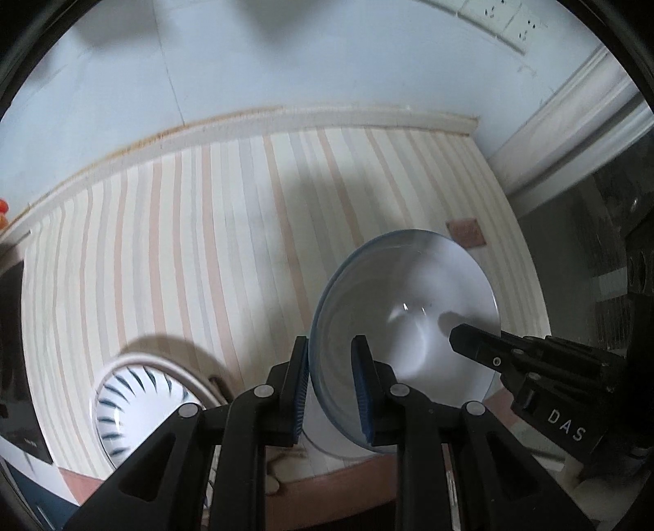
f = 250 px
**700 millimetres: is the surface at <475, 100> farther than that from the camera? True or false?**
false

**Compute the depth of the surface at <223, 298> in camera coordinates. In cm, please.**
27.5

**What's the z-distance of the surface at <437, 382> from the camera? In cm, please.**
15.4

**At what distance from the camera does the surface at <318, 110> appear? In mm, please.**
341

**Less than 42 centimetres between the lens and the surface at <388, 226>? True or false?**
true

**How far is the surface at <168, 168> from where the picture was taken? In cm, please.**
29.7

